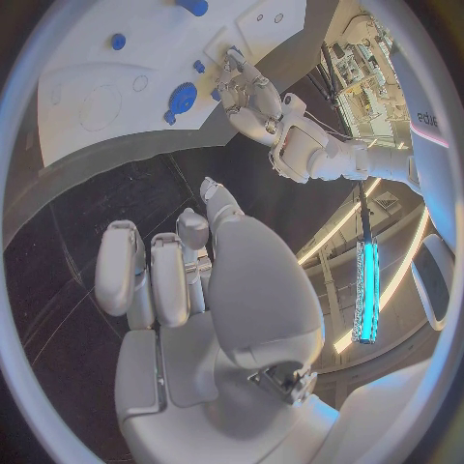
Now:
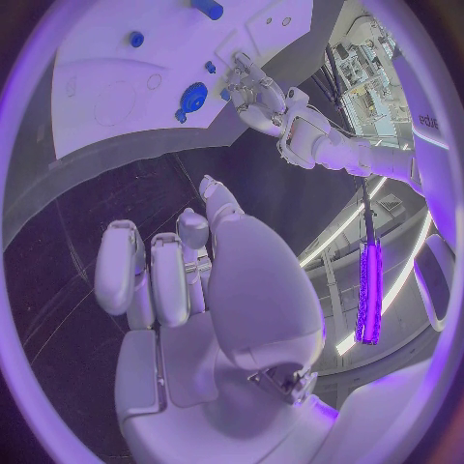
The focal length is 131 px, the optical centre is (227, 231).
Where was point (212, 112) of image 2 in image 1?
[203, 112]
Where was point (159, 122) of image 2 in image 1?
[147, 124]
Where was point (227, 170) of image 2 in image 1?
[222, 170]
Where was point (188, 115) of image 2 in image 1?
[177, 116]
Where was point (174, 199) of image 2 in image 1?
[169, 200]
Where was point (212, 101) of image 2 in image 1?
[202, 101]
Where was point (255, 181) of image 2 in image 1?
[250, 181]
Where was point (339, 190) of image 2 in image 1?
[335, 189]
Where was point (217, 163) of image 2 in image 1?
[212, 164]
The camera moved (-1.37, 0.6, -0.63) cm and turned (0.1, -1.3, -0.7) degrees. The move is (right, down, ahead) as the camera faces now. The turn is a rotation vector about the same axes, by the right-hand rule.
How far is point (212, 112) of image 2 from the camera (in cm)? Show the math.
In image 1: (203, 112)
Lens distortion: too large to triangulate
Estimated depth ≈ 33.5 cm
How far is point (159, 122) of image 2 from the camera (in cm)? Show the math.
In image 1: (147, 124)
Lens distortion: too large to triangulate
Estimated depth ≈ 22.1 cm
